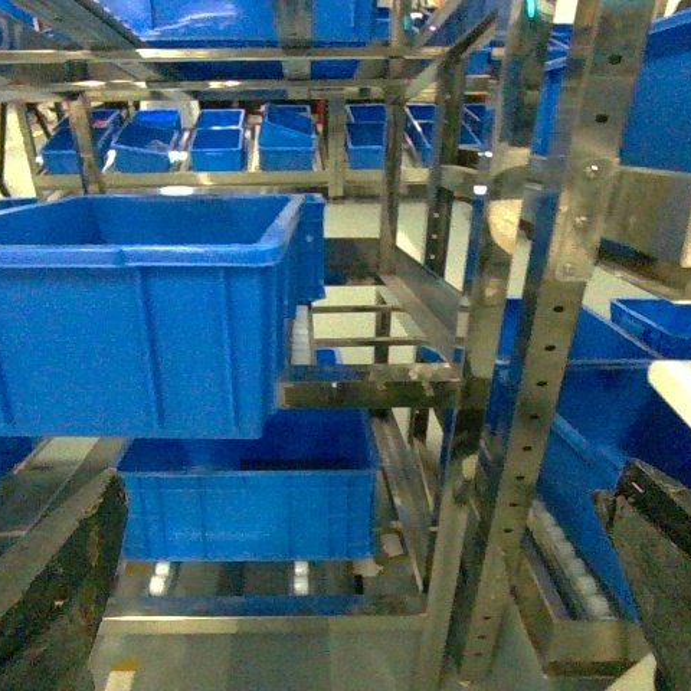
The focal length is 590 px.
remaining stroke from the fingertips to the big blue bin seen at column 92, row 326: 0.34 m
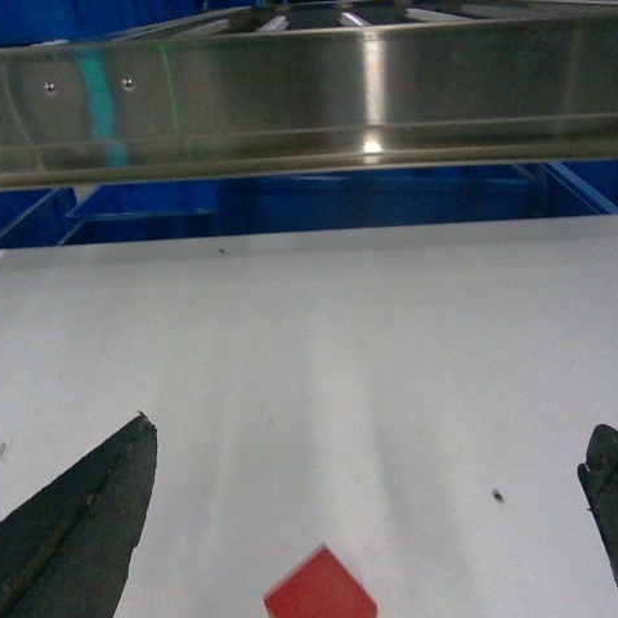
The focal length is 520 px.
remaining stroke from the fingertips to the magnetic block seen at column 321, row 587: 0.05 m
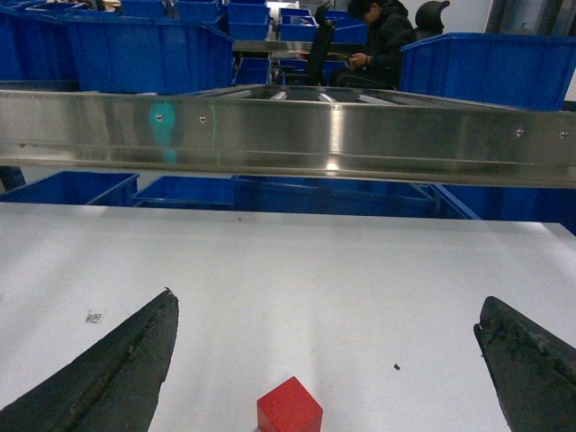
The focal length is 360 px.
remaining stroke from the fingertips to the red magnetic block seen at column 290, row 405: 0.08 m
